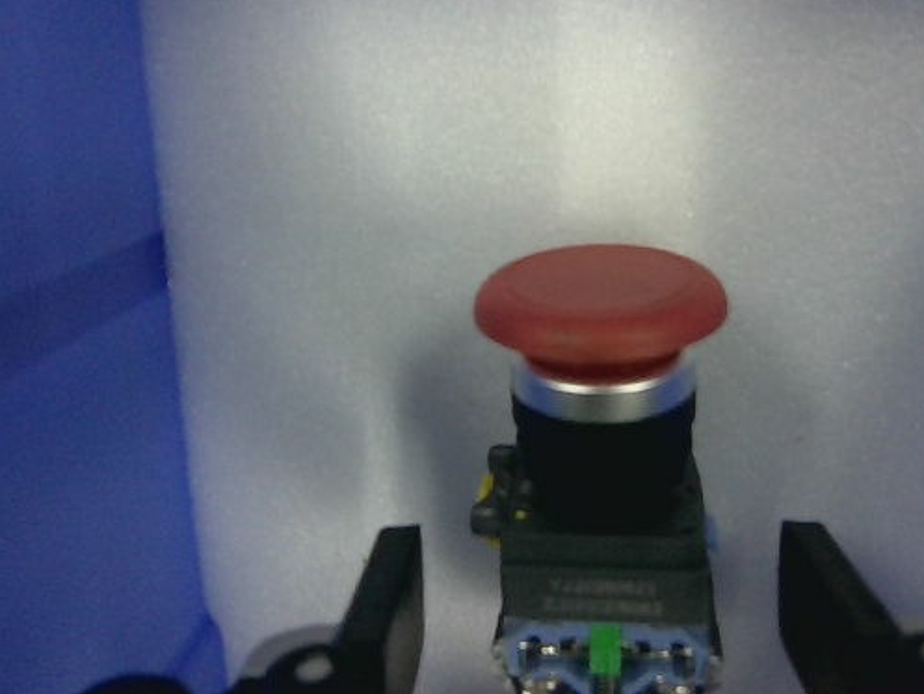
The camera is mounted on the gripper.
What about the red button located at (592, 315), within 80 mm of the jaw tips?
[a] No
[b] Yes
b
